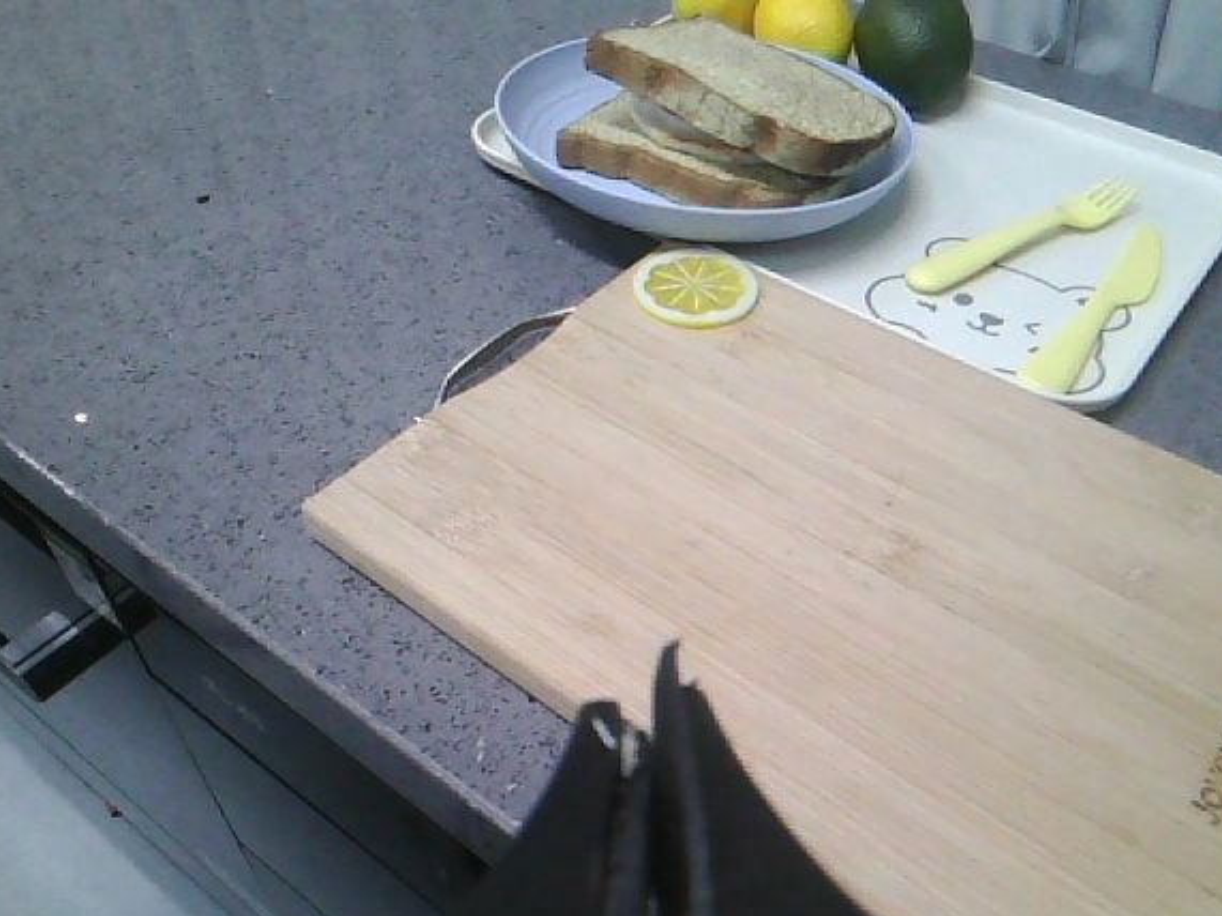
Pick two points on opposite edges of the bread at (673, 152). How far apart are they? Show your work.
True size ≈ 14.2 cm
Endpoints: (571, 122), (828, 198)
Size in the image = √((828 - 571)² + (198 - 122)²) = 268 px
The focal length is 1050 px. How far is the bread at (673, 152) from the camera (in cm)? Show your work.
Depth = focal length × true size / size in the image = 1050 × 14.2 / 268 = 55.6 cm
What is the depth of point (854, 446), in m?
0.42
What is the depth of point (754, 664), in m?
0.35
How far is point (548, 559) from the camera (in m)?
0.38
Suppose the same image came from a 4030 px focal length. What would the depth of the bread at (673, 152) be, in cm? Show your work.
Depth = focal length × true size / size in the image = 4030 × 14.2 / 268 = 213.5 cm
